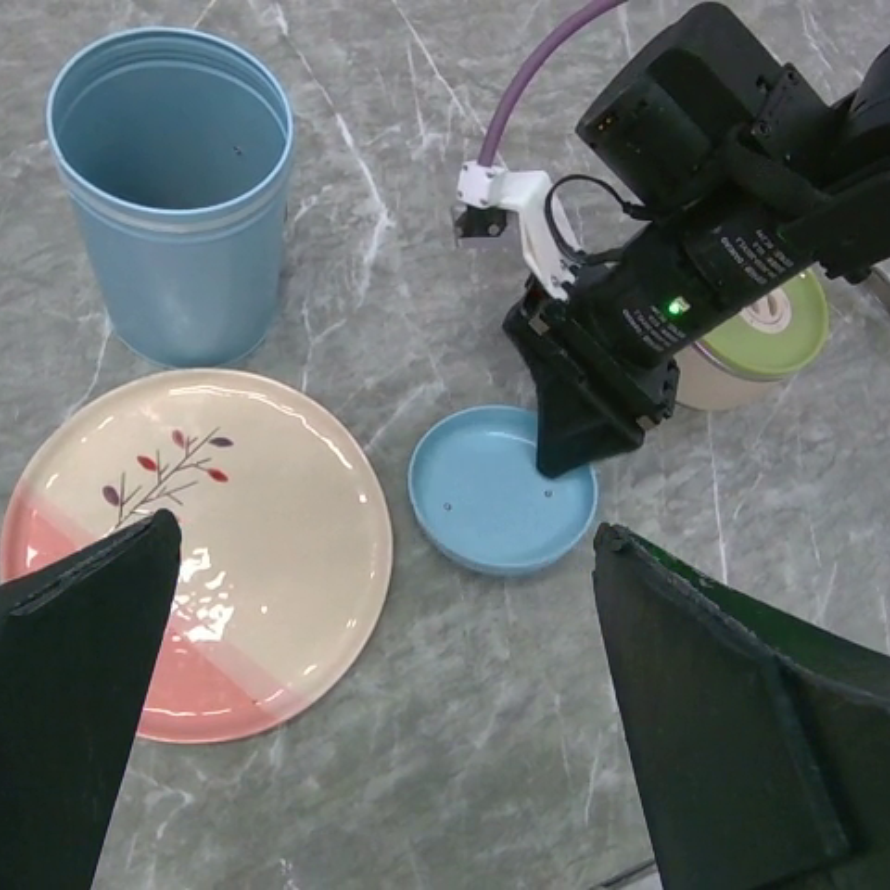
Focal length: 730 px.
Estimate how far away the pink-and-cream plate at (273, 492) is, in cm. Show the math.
Real size: about 20.9 cm
Edge pixels: (88, 405), (332, 685)
Size in the image = sqrt((332 - 88)^2 + (685 - 405)^2) = 371 px
Depth = focal length * real size / size in the image = 730 * 20.9 / 371 = 41.1 cm
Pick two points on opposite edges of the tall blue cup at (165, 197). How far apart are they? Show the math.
Real size: about 9.5 cm
Edge pixels: (71, 197), (286, 197)
Size in the image = 286 - 71 = 215 px
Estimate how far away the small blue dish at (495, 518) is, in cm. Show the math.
Real size: about 11.0 cm
Edge pixels: (429, 430), (565, 553)
Size in the image = sqrt((565 - 429)^2 + (553 - 430)^2) = 183 px
Depth = focal length * real size / size in the image = 730 * 11.0 / 183 = 43.9 cm
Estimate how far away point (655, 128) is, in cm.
28.9
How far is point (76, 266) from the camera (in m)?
0.452
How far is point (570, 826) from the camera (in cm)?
41.0
